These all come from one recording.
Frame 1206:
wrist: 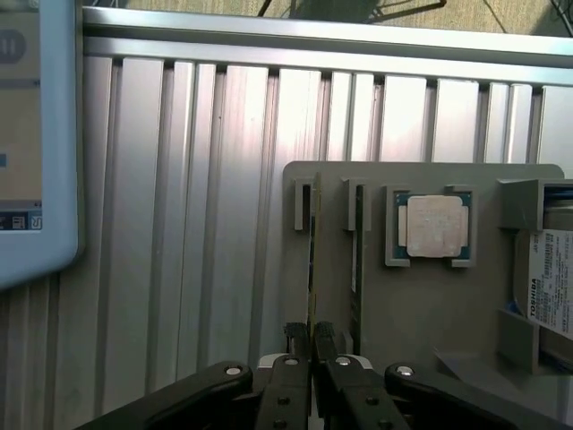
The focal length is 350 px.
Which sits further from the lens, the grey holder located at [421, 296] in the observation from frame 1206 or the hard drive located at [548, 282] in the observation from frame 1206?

Looks like the grey holder.

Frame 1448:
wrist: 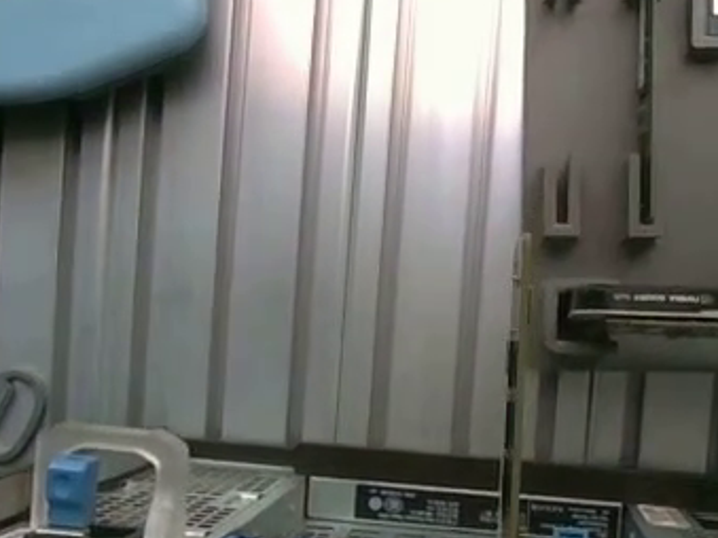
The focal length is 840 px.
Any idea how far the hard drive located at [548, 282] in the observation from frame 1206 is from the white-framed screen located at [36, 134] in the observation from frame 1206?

34.9 centimeters or so.

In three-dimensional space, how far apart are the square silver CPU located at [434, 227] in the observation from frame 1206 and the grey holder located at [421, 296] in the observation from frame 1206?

About 5.4 centimeters apart.

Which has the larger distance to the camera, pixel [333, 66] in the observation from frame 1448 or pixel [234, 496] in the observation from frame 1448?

Pixel [333, 66] in the observation from frame 1448 is deeper.

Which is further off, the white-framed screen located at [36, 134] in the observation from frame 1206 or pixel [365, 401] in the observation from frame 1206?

That's the white-framed screen located at [36, 134] in the observation from frame 1206.

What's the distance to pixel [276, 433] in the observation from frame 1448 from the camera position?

I'd estimate 39.7 centimeters.

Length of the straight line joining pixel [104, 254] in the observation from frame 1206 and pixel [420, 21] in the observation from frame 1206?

Around 117.9 centimeters.

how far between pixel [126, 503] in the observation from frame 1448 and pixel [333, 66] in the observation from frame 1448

I get 21.8 centimeters.

